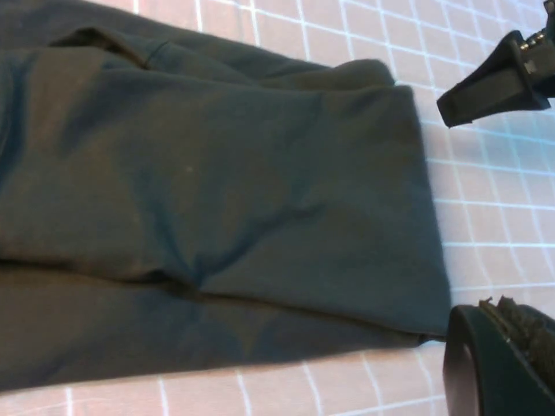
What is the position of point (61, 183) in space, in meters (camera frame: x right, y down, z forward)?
(-0.123, -0.014, 0.304)

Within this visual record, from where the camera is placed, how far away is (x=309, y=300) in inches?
13.56

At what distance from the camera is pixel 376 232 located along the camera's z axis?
1.271 ft

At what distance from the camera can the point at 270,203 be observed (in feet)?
1.164

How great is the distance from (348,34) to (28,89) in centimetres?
28.3

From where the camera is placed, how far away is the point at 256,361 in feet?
1.067

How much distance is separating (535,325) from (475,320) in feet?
0.037

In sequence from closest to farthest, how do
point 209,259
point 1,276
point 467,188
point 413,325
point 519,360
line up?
point 519,360, point 1,276, point 209,259, point 413,325, point 467,188

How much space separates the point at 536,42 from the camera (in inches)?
13.30

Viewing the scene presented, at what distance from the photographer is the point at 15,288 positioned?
0.276 metres

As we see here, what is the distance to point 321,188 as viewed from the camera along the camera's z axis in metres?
0.377

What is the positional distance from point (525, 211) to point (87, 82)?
415 mm

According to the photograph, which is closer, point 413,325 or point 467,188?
point 413,325

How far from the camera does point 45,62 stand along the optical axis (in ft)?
1.073

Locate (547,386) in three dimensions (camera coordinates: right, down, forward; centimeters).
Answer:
(4.6, 3.1, 8.9)

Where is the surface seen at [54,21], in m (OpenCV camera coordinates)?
(-0.144, -0.120, 0.344)

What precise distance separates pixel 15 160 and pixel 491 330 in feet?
0.909

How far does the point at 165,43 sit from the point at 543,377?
0.336 metres

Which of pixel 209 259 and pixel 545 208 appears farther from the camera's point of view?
pixel 545 208

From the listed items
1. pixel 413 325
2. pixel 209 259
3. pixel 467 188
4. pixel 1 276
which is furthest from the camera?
pixel 467 188

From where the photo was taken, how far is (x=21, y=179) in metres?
0.296

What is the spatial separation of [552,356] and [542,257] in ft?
1.499
